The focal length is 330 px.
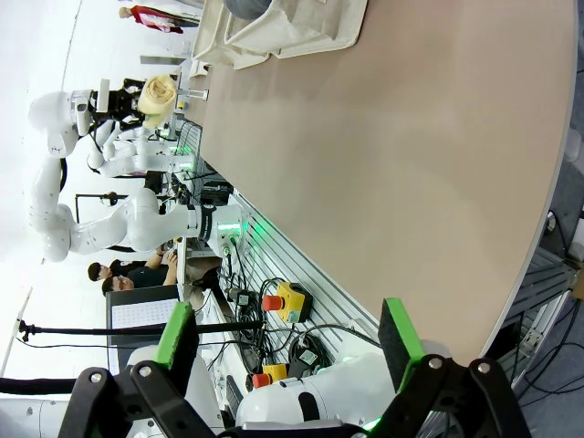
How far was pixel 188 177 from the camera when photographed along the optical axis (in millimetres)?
2169

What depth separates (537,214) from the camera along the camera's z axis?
20.6 cm

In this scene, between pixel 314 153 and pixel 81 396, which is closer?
pixel 81 396

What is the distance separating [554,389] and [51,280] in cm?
520.9

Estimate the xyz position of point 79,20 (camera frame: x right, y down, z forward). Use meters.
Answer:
(-3.475, -3.353, 3.814)

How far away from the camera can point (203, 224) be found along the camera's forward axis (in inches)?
44.40

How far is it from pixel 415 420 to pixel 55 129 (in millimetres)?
880

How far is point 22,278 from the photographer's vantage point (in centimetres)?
351.6

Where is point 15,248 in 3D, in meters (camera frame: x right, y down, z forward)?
(-4.426, 0.369, 3.939)

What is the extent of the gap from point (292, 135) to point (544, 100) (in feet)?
1.372

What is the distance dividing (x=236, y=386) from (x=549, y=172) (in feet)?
3.619

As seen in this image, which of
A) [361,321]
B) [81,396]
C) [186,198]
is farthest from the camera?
[186,198]

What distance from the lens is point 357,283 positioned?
397 mm

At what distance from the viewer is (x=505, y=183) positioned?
0.759 ft

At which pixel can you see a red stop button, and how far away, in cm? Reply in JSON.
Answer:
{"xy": [272, 301], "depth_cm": 73.8}

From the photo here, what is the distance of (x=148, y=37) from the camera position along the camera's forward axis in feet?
14.942

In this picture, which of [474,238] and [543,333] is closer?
[474,238]

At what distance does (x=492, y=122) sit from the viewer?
23.9 cm
